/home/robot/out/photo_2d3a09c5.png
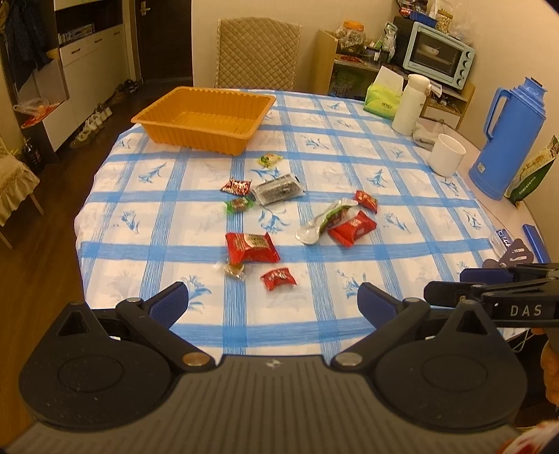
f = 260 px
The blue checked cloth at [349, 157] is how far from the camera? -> 543 mm.
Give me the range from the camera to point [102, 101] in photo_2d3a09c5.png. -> 2092 mm.
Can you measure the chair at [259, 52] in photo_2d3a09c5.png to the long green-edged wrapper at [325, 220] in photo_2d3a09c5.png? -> 1179 mm.
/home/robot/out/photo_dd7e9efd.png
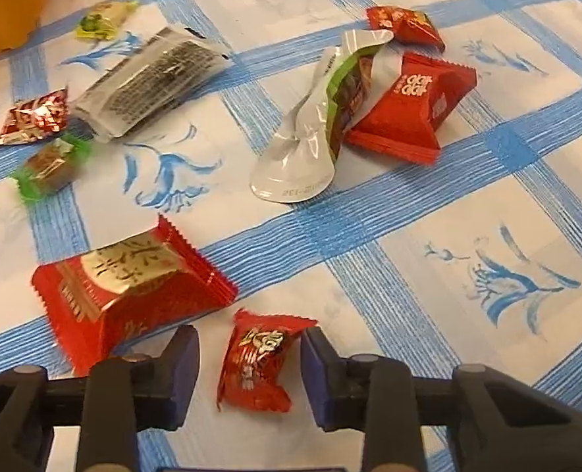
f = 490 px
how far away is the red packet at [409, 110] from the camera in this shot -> 217 mm.
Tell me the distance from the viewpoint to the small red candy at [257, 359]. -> 159 mm.
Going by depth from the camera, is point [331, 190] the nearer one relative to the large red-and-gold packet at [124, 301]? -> No.
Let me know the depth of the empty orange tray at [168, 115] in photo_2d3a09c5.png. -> 570 mm.
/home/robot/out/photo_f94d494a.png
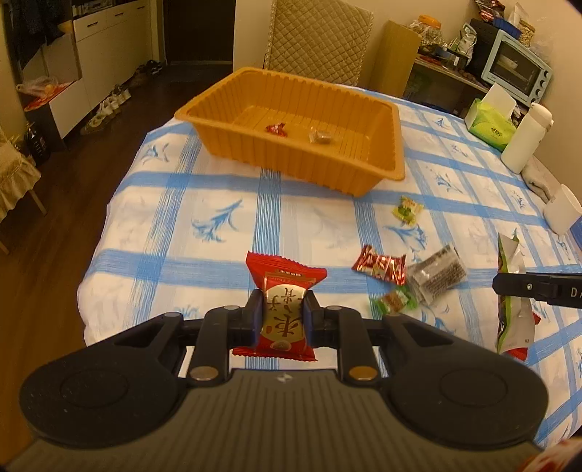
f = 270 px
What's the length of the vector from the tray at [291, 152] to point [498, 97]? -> 611 mm.
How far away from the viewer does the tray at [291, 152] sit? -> 292 mm.
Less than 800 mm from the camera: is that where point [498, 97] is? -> Yes.
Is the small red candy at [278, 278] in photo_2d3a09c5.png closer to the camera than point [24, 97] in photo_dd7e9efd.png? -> No.
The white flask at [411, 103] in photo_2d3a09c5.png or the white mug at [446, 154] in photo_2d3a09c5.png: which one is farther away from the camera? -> The white flask.
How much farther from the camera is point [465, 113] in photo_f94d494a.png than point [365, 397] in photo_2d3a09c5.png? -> 1082 mm.
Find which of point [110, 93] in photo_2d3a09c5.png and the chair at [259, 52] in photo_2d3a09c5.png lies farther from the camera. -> Point [110, 93] in photo_2d3a09c5.png.
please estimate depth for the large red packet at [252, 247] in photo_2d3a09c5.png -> 326 mm.
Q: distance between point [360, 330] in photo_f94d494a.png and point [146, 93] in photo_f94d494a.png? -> 2641 mm.
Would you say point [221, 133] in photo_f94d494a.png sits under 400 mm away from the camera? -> Yes.
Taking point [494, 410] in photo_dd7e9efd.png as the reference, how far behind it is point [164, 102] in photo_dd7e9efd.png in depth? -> 164 mm.
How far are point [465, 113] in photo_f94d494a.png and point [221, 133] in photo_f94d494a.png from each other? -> 1436 mm.
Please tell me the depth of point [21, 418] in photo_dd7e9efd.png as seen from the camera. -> 70 mm.
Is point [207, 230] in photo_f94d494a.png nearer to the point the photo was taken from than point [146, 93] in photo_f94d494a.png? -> Yes.
